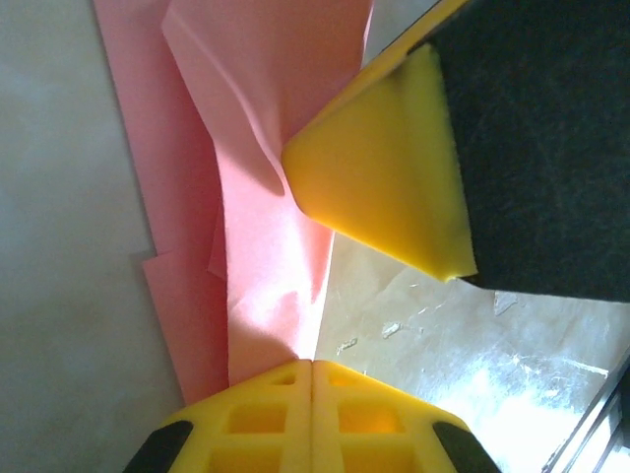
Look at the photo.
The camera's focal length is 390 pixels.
[INFO] depth of the thin pink-red paper sheet at (261, 64) (centimeters): 8.0
[INFO] Up/down to aim the fingers at the thin pink-red paper sheet at (261, 64) (camera frame): up
